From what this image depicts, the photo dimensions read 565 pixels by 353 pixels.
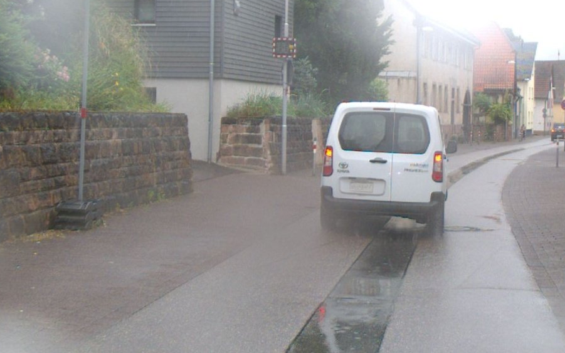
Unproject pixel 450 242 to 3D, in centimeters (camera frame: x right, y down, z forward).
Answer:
(227, 85, 1362)

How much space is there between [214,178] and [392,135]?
10.5 m

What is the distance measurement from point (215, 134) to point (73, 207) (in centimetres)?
1358

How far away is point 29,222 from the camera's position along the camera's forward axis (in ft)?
40.4

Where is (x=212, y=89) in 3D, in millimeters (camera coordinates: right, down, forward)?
(-1834, -2188, 26631)

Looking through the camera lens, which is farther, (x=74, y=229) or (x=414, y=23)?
(x=414, y=23)

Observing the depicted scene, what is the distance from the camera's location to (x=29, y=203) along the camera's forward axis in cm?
1238

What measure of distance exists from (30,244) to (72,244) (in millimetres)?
596

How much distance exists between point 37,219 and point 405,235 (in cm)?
642

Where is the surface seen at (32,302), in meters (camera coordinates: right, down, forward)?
(-2.02, 0.97, 8.43)

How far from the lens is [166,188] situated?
1774cm

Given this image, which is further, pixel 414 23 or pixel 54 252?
pixel 414 23

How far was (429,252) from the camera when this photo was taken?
1363 cm

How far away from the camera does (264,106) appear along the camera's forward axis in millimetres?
27322

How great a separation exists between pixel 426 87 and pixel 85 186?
4563 centimetres

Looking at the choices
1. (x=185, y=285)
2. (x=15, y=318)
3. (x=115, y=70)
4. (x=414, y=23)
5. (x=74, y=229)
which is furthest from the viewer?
(x=414, y=23)

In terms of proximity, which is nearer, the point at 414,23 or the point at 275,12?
the point at 275,12

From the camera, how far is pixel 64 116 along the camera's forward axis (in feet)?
45.4

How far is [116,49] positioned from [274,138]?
7685mm

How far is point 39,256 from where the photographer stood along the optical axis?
11.0m

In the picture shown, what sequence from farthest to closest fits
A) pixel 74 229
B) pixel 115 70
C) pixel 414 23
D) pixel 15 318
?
pixel 414 23 > pixel 115 70 > pixel 74 229 > pixel 15 318

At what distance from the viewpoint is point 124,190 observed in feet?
51.8

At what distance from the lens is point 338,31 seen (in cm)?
3438
